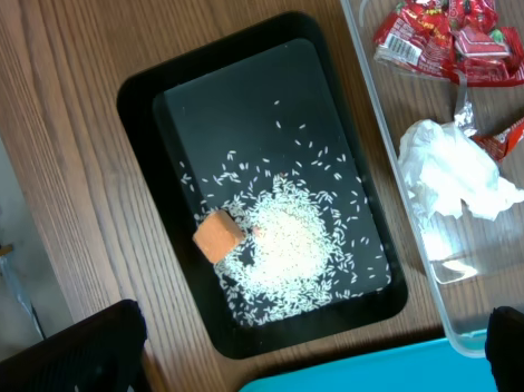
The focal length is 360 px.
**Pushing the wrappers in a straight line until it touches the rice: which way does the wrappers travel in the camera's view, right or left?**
left

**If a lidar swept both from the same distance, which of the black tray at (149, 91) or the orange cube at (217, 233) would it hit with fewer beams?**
the orange cube

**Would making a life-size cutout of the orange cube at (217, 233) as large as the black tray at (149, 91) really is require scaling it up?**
yes

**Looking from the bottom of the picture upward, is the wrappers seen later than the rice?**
yes

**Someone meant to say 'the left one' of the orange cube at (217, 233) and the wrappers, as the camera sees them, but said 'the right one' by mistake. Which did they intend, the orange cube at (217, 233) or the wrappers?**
the orange cube

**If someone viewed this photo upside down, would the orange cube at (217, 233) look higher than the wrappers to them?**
yes

